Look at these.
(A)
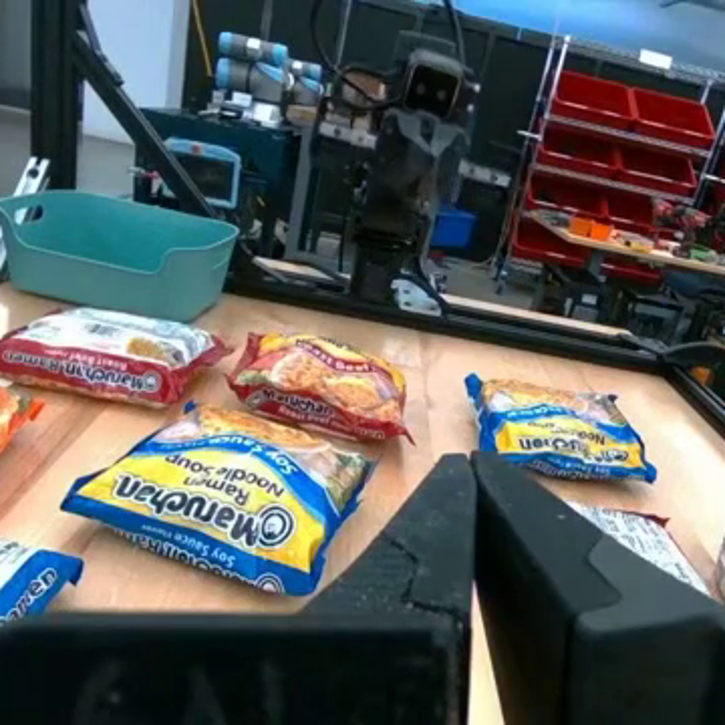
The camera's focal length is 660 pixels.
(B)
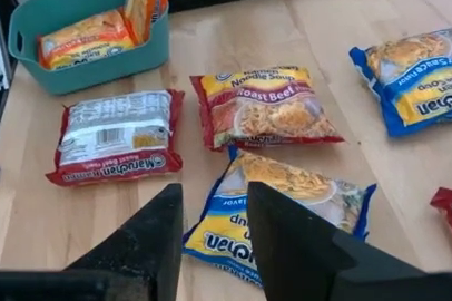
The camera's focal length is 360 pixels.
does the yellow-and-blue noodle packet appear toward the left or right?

right

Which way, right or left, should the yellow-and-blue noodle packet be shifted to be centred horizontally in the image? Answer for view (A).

right

